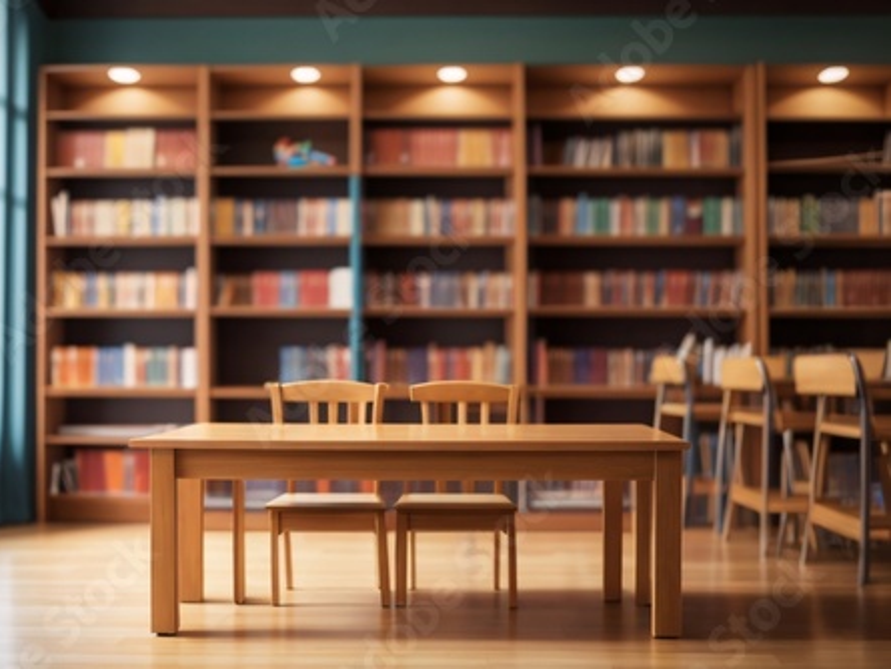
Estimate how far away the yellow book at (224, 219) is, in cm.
659.8
